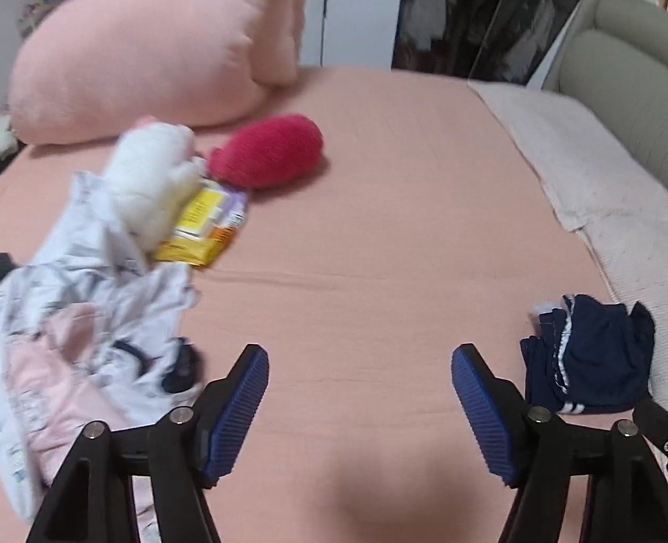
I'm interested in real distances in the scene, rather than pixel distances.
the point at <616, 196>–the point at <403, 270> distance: 53.6 cm
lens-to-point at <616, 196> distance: 49.0 cm
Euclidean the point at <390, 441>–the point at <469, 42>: 190.0 cm
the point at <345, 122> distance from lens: 67.2 cm
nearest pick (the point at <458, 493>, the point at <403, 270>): The point at <458, 493>
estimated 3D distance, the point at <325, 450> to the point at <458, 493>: 14.0 cm
